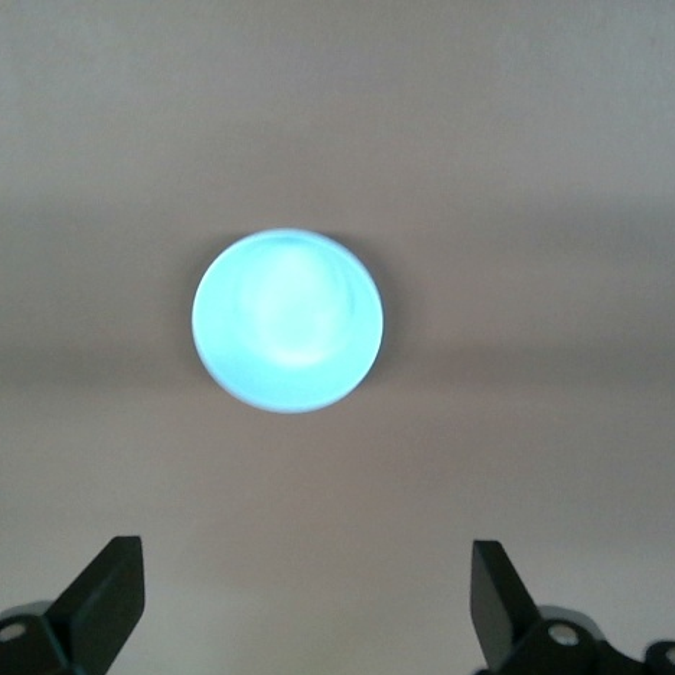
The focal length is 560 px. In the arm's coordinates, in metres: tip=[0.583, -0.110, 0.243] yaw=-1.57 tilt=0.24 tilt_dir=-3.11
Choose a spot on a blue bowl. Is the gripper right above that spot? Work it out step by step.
Blue bowl: pixel (289, 320)
Spot straight below the gripper: (327, 311)
Gap right in the picture ≈ -0.027 m
Gap up in the picture ≈ -0.007 m
Picture right, in the arm's axes = (cos(yaw), sin(yaw)) = (cos(-1.57), sin(-1.57)) = (0.001, -1.000)
Picture up, in the arm's axes = (-sin(yaw), cos(yaw)) = (1.000, 0.001)
Move = gap right × picture right + gap up × picture up = -0.027 × (0.001, -1.000) + (-0.007) × (1.000, 0.001) = (-0.007, 0.027) m
Target = tip + move = (0.583, -0.110) + (-0.007, 0.027) = (0.576, -0.083) m
Distance to move = √((-0.007)² + 0.027²) = 0.028 m
Lined up (within 0.02 m)? 0.028 ≥ 0.02, so no
